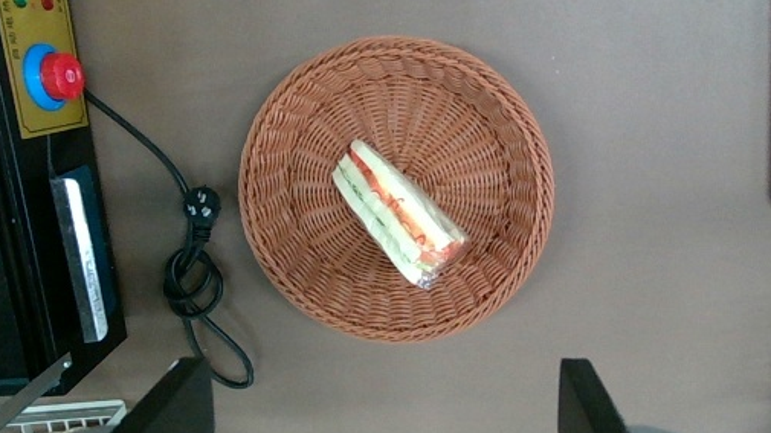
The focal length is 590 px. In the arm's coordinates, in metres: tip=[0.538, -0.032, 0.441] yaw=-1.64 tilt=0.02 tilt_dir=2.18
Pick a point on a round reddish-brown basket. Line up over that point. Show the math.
Round reddish-brown basket: at (477, 124)
Going straight down, the gripper lands at: (427, 153)
Offset right in the image ≈ 0.049 m
Offset up in the image ≈ 0.028 m
Image right, in the arm's axes = (cos(yaw), sin(yaw)) = (cos(-1.64), sin(-1.64)) = (-0.069, -0.998)
Image up, in the arm's axes = (-sin(yaw), cos(yaw)) = (0.998, -0.069)
Move = offset right × image right + offset up × image up = 0.049 × (-0.069, -0.998) + 0.028 × (0.998, -0.069) = (0.025, -0.051) m
Target = tip + move = (0.538, -0.032) + (0.025, -0.051) = (0.563, -0.083) m
Length of the move = √(0.025² + (-0.051)²) = 0.057 m
Lined up before the move (within 0.02 m)? 0.057 ≥ 0.02, so no
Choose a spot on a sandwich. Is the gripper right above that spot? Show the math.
Sandwich: at (397, 214)
Going straight down, the gripper lands at: (427, 153)
Offset right in the image ≈ -0.023 m
Offset up in the image ≈ -0.042 m
Image right, in the arm's axes = (cos(yaw), sin(yaw)) = (cos(-1.64), sin(-1.64)) = (-0.069, -0.998)
Image up, in the arm's axes = (-sin(yaw), cos(yaw)) = (0.998, -0.069)
Move = offset right × image right + offset up × image up = -0.023 × (-0.069, -0.998) + (-0.042) × (0.998, -0.069) = (-0.040, 0.026) m
Target = tip + move = (0.538, -0.032) + (-0.040, 0.026) = (0.498, -0.006) m
Length of the move = √((-0.040)² + 0.026²) = 0.048 m
Lined up (within 0.02 m)? 0.048 ≥ 0.02, so no
